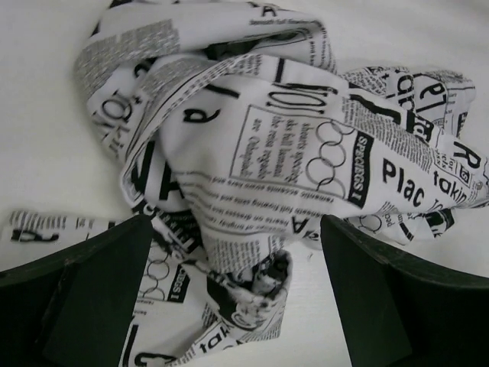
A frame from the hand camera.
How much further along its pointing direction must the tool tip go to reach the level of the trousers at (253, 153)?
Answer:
Along the tool axis, the trousers at (253, 153) sits beyond the tool tip by 65 millimetres.
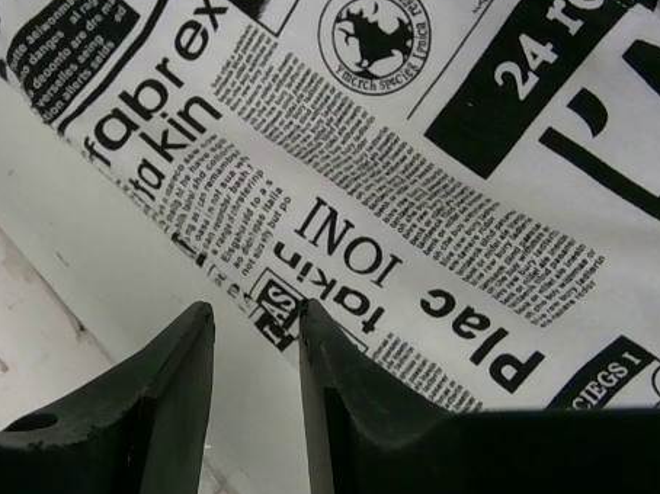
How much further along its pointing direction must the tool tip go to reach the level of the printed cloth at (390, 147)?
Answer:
Along the tool axis, the printed cloth at (390, 147) sits beyond the tool tip by 106 millimetres.
